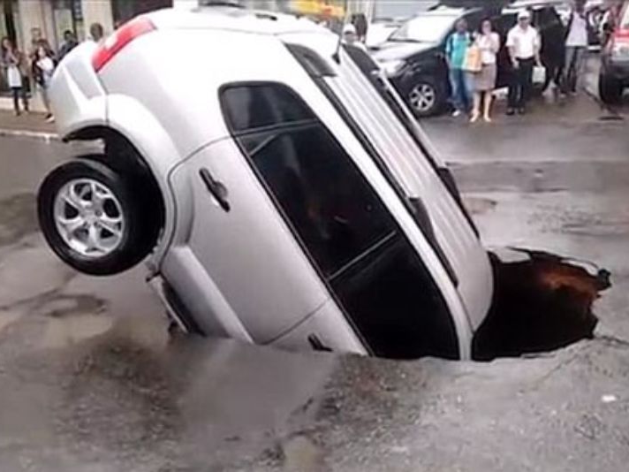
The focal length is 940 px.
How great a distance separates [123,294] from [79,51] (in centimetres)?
198

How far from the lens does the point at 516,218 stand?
936cm

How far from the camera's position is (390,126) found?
19.7 feet

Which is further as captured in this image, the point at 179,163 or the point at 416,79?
the point at 416,79

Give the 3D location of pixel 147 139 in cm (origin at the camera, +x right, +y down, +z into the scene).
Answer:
(-97, -56, 548)

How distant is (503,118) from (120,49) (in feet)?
40.6

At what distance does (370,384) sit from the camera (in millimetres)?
5201

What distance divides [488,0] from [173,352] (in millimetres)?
15294

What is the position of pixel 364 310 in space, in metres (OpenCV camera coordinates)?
(0.29, 0.43, 5.49)

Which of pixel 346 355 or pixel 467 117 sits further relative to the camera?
pixel 467 117

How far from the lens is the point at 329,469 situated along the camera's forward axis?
427 cm

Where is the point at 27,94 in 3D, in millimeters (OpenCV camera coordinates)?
(-6729, -3328, 22179)

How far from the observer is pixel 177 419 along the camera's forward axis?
4852 mm

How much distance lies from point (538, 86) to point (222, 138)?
15.3 metres

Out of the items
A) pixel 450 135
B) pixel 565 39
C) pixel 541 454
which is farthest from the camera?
pixel 565 39

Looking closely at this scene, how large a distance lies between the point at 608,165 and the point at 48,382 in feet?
28.6

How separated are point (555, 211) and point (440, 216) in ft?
13.4

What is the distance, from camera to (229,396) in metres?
5.11

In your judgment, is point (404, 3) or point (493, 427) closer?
point (493, 427)

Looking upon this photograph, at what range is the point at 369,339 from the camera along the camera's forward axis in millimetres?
5572

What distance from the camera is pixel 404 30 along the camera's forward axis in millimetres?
18319

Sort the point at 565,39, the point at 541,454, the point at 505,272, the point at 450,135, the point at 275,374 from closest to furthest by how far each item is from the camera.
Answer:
the point at 541,454
the point at 275,374
the point at 505,272
the point at 450,135
the point at 565,39

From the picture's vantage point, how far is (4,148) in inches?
643
